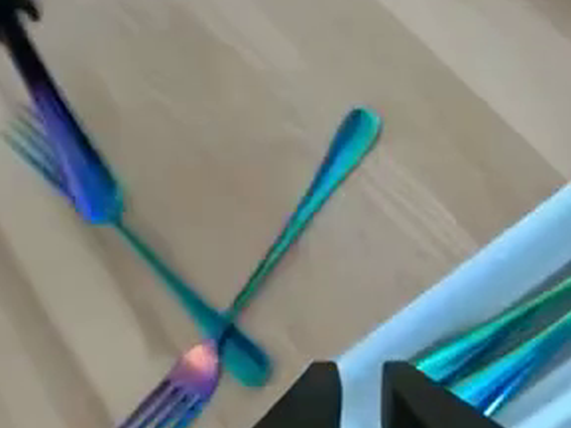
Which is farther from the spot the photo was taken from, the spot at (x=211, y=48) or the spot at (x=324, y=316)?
spot at (x=211, y=48)

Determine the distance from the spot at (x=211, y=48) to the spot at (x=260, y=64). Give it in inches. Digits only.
1.3

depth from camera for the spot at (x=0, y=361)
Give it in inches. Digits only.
13.4

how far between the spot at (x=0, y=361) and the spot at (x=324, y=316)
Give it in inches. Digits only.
7.0

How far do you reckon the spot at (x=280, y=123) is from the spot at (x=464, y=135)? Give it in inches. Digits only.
3.6

